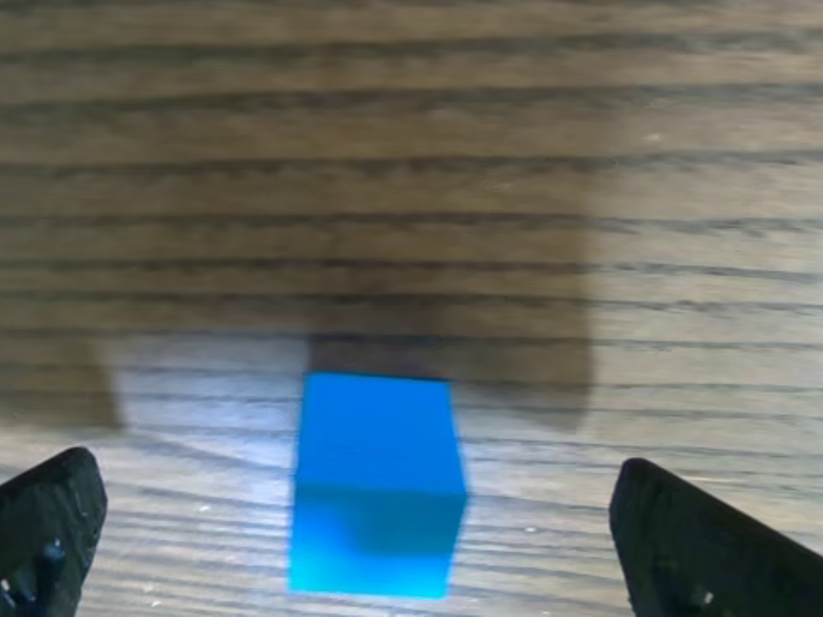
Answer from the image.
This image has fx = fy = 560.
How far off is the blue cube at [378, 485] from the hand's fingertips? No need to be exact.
2 centimetres from the fingertips.

